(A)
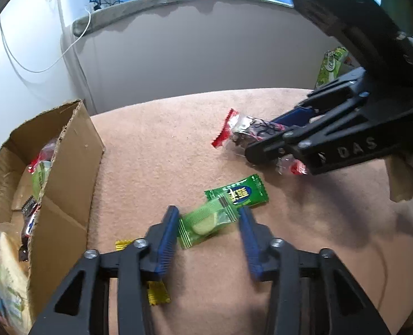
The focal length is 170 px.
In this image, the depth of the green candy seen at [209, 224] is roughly 114 millimeters.
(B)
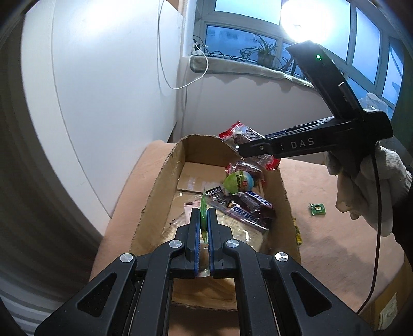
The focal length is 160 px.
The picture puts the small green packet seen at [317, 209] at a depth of 255 millimeters.
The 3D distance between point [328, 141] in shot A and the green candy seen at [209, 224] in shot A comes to 89 millimeters.
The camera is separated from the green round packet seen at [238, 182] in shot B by 259 millimeters.
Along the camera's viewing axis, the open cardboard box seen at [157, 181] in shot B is 199 millimeters out.
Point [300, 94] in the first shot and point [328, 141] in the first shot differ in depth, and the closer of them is point [328, 141] in the first shot.
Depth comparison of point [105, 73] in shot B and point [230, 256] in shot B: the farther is point [105, 73] in shot B.
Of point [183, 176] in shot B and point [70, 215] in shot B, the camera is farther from point [183, 176] in shot B.
